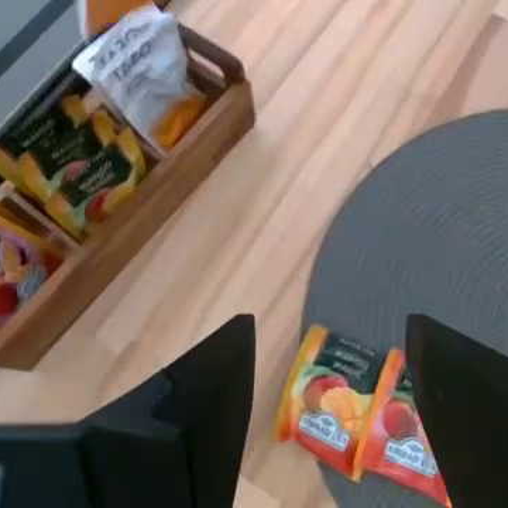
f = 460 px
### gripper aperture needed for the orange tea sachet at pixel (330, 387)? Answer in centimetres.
roughly 5.3 cm

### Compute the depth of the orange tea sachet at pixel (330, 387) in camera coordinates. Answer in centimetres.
roughly 28.6 cm

